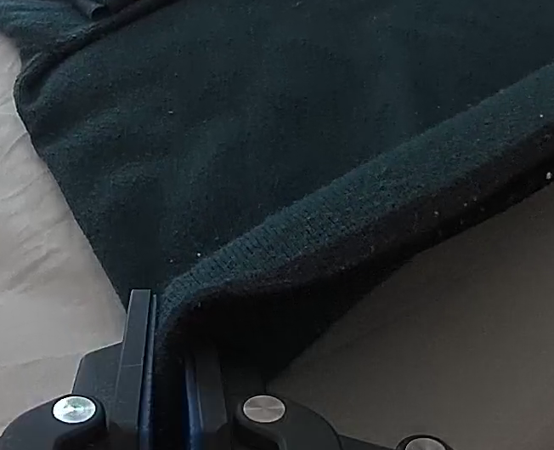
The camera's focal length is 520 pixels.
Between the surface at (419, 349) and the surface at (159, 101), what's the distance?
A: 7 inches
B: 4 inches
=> A
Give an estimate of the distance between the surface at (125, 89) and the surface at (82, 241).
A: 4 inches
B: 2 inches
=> A
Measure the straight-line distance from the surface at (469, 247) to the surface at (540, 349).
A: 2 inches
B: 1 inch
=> A
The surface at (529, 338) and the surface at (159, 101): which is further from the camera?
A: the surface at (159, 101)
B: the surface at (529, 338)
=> A
